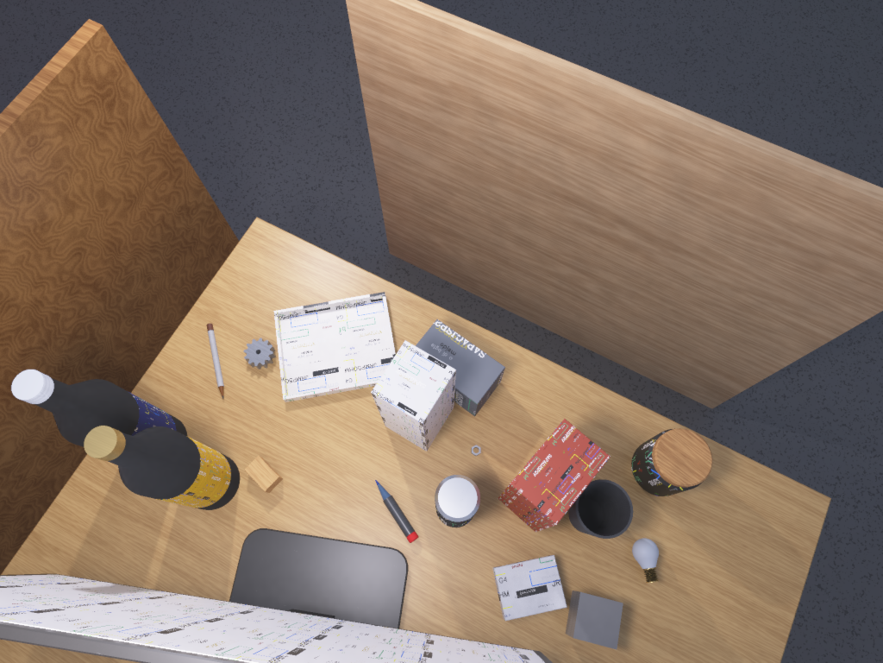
What's the range from the camera to the marker near [397, 514]? Report lengths in m.
0.837
I need the actual distance from the cup near [602, 510] to the surface at [839, 352], not the on-screen one. Report lengths in m.
1.195
The block near [263, 474] is how far from the camera? Report lengths in m.
0.847
In this picture, how far from the camera is the cup near [602, 510]? Report lengths in m.
0.847
Who's farther from the camera here, the surface at [839, 352] or the tray near [334, 345]?
surface at [839, 352]
